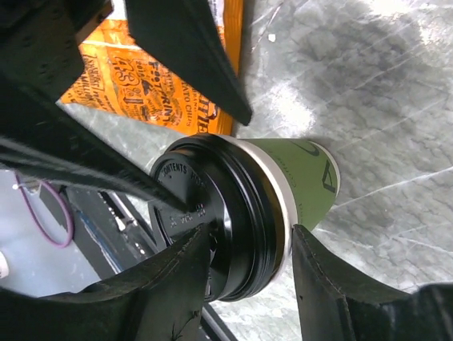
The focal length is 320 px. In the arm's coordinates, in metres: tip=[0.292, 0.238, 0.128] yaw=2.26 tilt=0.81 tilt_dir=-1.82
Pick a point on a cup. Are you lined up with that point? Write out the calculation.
Cup: pixel (250, 188)
Going straight down, the gripper lands at: (250, 229)
Offset right in the picture ≈ 0.002 m
Offset up in the picture ≈ 0.021 m
Picture right, in the arm's axes = (cos(yaw), sin(yaw)) = (cos(2.26), sin(2.26)) = (-0.636, 0.772)
Picture up, in the arm's axes = (-sin(yaw), cos(yaw)) = (-0.772, -0.636)
Move = offset right × picture right + offset up × picture up = 0.002 × (-0.636, 0.772) + 0.021 × (-0.772, -0.636) = (-0.017, -0.012) m
Goal = tip + move = (0.292, 0.238) + (-0.017, -0.012) = (0.275, 0.226) m
Length of the move = √((-0.017)² + (-0.012)²) = 0.021 m
Lined up (within 0.02 m)? 0.021 ≥ 0.02, so no
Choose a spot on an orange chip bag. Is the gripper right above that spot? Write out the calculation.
Orange chip bag: pixel (123, 82)
Going straight down, the gripper lands at: (250, 229)
Offset right in the picture ≈ -0.200 m
Offset up in the picture ≈ 0.081 m
Picture right, in the arm's axes = (cos(yaw), sin(yaw)) = (cos(2.26), sin(2.26)) = (-0.636, 0.772)
Picture up, in the arm's axes = (-sin(yaw), cos(yaw)) = (-0.772, -0.636)
Move = offset right × picture right + offset up × picture up = -0.200 × (-0.636, 0.772) + 0.081 × (-0.772, -0.636) = (0.065, -0.206) m
Goal = tip + move = (0.292, 0.238) + (0.065, -0.206) = (0.357, 0.032) m
Length of the move = √(0.065² + (-0.206)²) = 0.216 m
Lined up (within 0.02 m)? 0.216 ≥ 0.02, so no
